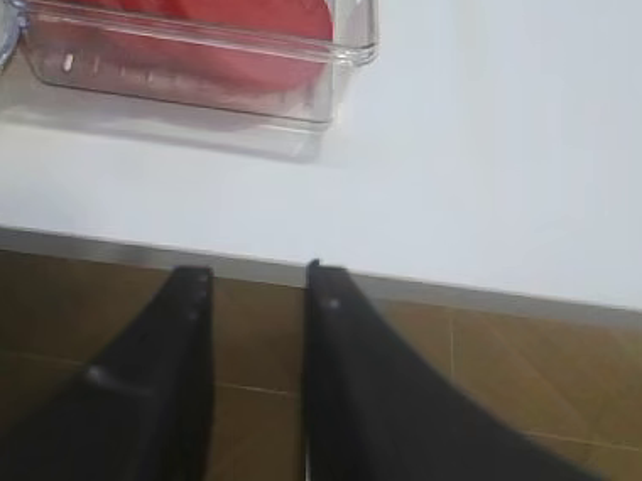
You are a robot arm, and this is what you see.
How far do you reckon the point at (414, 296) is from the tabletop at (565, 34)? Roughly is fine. 16 cm
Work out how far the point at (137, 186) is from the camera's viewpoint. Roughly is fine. 29 cm
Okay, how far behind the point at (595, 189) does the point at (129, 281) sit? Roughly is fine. 77 cm
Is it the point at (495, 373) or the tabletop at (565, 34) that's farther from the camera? the point at (495, 373)
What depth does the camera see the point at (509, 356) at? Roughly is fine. 117 cm
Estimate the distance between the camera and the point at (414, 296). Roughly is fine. 31 cm
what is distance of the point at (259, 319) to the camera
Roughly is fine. 112 cm
